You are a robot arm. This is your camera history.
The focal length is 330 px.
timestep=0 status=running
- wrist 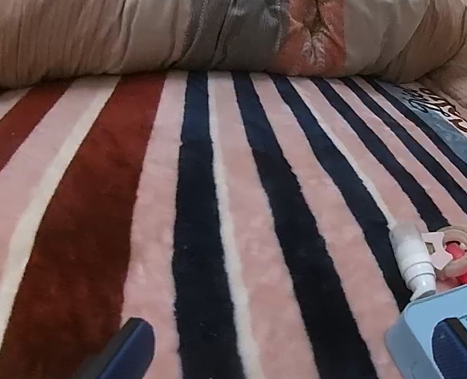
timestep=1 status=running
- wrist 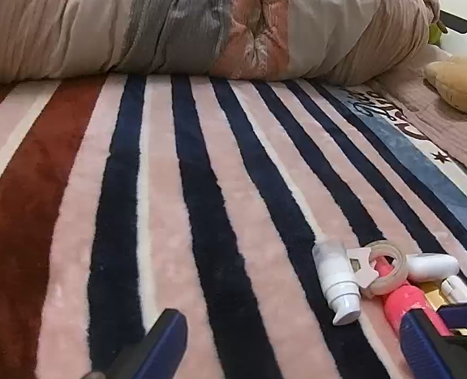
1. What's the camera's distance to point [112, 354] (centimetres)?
15.3 cm.
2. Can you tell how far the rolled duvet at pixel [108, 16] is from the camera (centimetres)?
39.2 cm.
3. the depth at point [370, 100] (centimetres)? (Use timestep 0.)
50.9 cm.
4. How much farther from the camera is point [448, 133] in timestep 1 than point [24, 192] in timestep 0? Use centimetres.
23.0 cm.
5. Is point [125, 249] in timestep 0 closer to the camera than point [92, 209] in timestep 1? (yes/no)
Yes.
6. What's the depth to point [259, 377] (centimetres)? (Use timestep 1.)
15.5 cm.
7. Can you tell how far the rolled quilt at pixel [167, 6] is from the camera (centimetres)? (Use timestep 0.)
41.3 cm.
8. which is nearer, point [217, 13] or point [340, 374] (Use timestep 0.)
Point [340, 374].
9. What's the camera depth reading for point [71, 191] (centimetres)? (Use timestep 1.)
25.5 cm.
